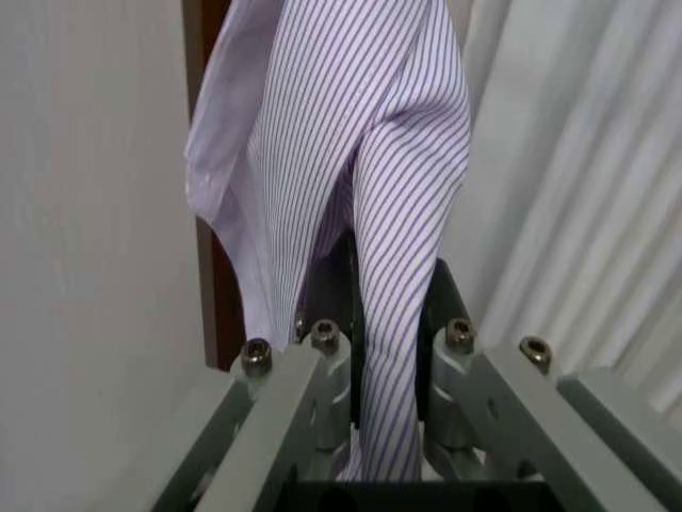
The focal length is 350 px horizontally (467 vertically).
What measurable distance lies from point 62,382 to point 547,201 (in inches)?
27.07

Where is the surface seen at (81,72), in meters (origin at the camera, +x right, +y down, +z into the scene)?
(-0.237, -0.129, 0.318)

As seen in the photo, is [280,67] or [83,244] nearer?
[280,67]

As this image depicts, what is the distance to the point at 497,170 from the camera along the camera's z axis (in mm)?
551

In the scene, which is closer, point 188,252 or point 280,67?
point 280,67

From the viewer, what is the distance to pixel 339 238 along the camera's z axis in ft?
0.401

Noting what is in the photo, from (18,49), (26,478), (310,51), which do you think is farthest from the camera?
(26,478)

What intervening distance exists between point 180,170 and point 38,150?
0.416 feet

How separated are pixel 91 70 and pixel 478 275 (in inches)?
22.60

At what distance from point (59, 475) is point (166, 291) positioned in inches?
9.76

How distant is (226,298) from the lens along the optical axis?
37.1cm

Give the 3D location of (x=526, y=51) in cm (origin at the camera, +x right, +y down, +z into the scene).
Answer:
(27.9, -22.8, 50.7)

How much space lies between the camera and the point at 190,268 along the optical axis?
46.4 cm

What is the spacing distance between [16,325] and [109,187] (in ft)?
0.498

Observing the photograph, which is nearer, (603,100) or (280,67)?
(280,67)

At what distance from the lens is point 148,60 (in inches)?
13.55

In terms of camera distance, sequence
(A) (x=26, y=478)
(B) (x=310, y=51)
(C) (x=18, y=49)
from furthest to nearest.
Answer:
(A) (x=26, y=478) → (C) (x=18, y=49) → (B) (x=310, y=51)

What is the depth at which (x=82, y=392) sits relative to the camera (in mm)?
445

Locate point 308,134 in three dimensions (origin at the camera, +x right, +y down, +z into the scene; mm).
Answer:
(-10, -30, 113)

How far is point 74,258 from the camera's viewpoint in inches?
14.86

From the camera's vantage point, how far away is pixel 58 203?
13.69 inches

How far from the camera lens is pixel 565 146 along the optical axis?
49.3 centimetres

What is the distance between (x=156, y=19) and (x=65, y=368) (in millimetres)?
328
